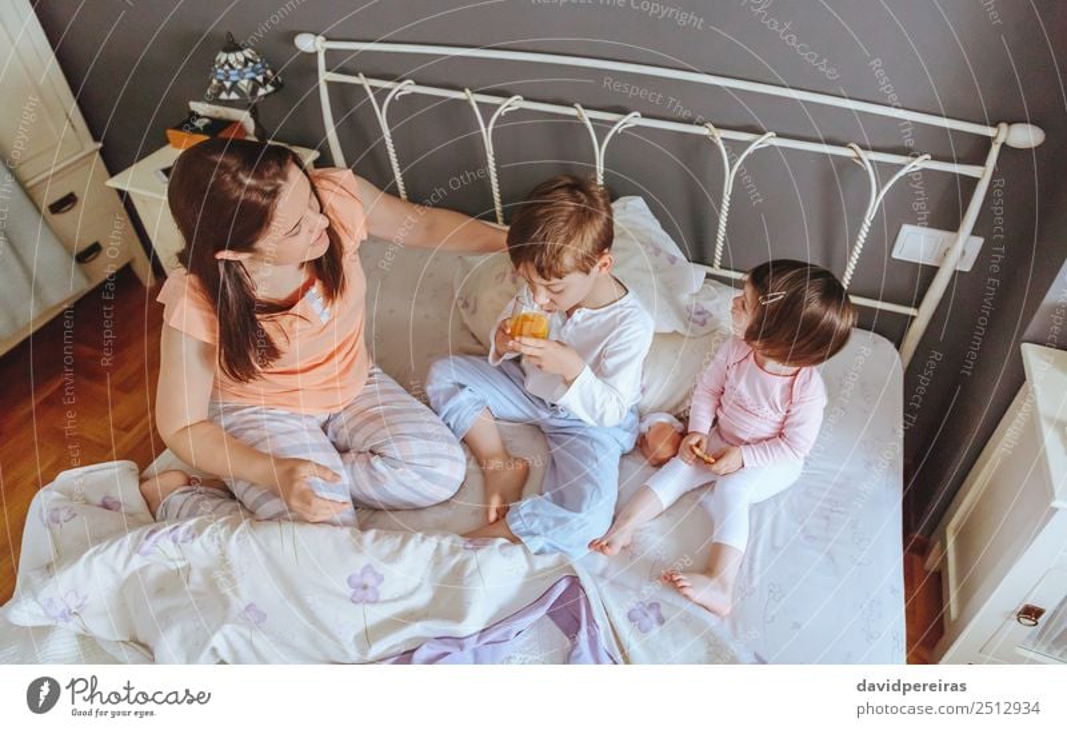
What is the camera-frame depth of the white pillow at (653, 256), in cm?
104.9
